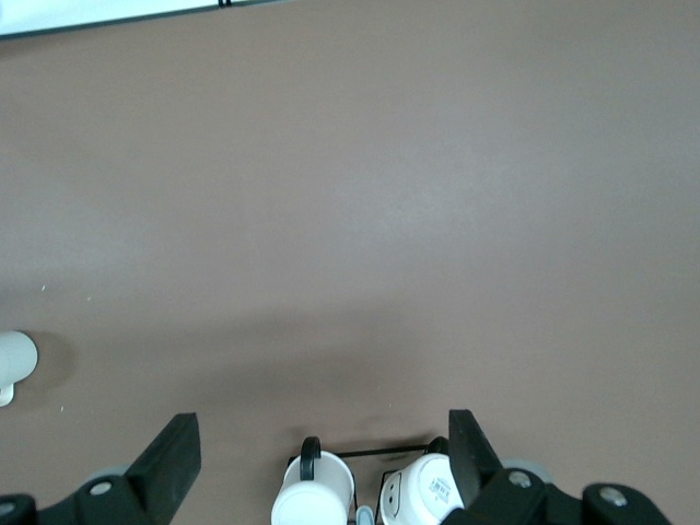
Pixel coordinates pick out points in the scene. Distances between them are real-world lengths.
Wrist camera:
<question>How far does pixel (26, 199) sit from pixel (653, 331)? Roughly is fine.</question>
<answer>Approx. 942 mm</answer>
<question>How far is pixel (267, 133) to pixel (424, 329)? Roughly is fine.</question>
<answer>Approx. 364 mm</answer>
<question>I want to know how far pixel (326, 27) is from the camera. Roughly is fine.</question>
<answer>Approx. 599 mm</answer>
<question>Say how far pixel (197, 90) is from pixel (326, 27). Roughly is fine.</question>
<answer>Approx. 207 mm</answer>
